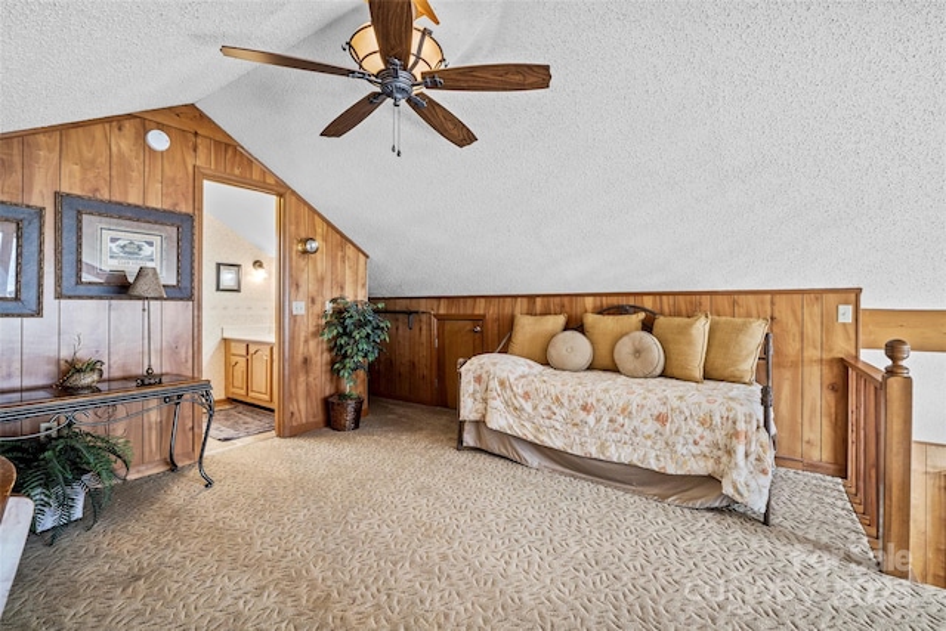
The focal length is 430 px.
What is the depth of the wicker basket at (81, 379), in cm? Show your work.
Opposite edges: (60, 384), (101, 377)
Actual span: about 22.7 cm
Span in the image = sqrt((101 - 60)^2 + (384 - 377)^2) = 42 px
Distance = focal length * actual span / span in the image = 430 * 22.7 / 42 = 232.4 cm
